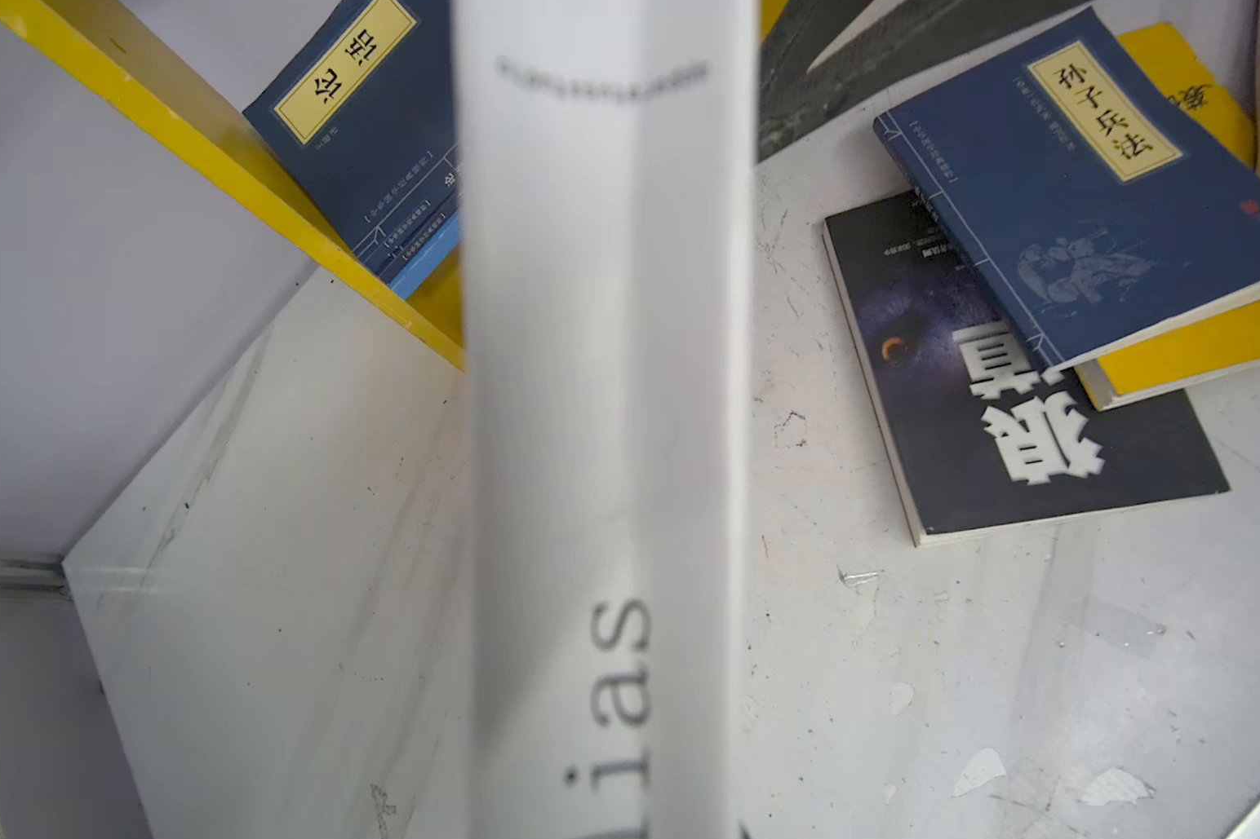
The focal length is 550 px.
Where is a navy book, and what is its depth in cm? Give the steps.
Position in the image: (1120, 231)
Opposite edges: (979, 275), (1195, 122)
Apparent span = √((1195 − 979)² + (275 − 122)²) = 265 px
True span ≈ 13.5 cm
Depth = focal length × true span ÷ apparent span = 550 × 13.5 ÷ 265 = 28.0 cm
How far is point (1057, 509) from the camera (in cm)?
28.7
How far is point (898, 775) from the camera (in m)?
0.30
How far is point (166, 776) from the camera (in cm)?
44.5
